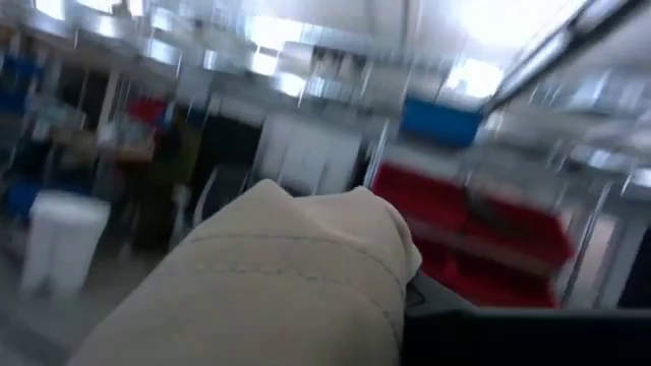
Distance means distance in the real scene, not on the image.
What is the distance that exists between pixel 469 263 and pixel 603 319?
2.117m

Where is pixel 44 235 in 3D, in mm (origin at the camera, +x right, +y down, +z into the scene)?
(-1586, 275, 1819)

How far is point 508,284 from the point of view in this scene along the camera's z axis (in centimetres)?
184.7

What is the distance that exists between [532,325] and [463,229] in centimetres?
197.6

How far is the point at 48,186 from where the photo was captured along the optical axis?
8.013ft

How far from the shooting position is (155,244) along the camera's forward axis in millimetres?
2601

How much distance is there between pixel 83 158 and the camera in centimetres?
249.4

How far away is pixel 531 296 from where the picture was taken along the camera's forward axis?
5.837 feet

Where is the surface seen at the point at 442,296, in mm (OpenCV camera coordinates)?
(22, 21, 64)

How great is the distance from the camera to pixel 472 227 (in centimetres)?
185.0

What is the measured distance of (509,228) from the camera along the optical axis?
180.7 cm

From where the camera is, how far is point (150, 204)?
2610 mm

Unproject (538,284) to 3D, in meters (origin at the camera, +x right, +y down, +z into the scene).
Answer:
(1.183, 0.551, 1.834)

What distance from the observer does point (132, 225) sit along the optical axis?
2.586 meters

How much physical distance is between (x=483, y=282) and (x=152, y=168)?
2551mm
